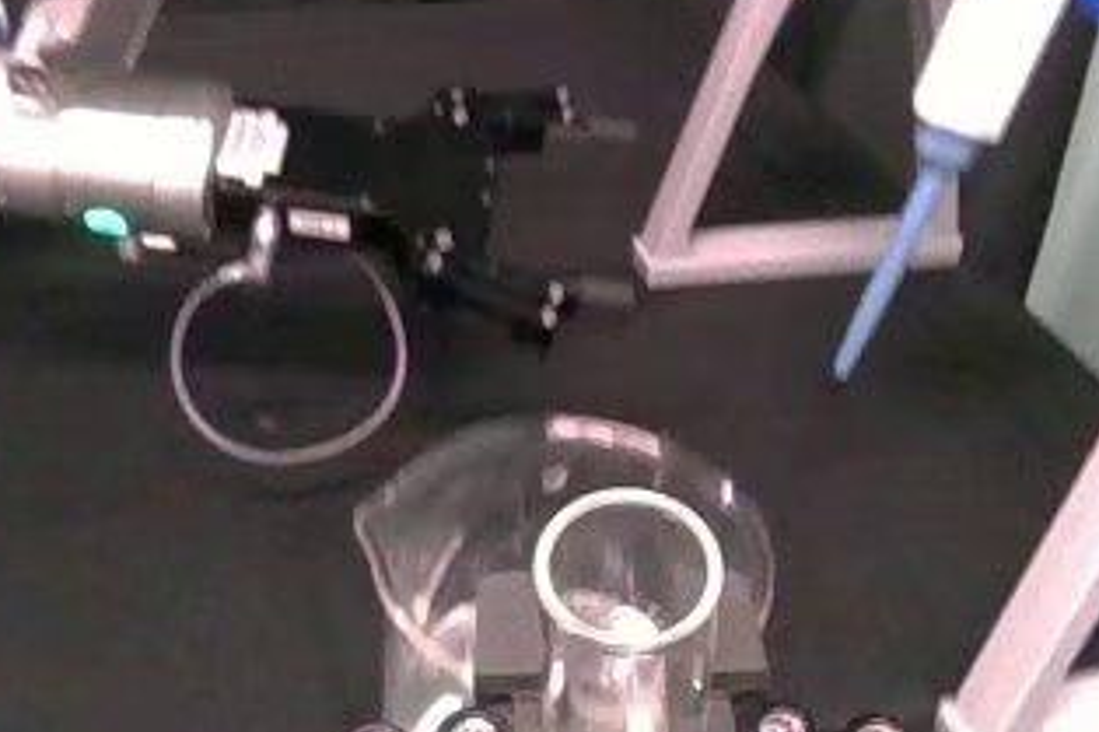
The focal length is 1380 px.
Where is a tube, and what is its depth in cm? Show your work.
Location: (624, 558)
Endpoints: (544, 691), (705, 691)
Apparent size = 705 - 544 = 161 px
Actual size ≈ 1.6 cm
Depth = focal length * actual size / apparent size = 1380 * 1.6 / 161 = 13.7 cm
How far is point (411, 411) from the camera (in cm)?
55.3
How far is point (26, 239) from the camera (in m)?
0.64
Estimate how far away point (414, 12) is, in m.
0.92
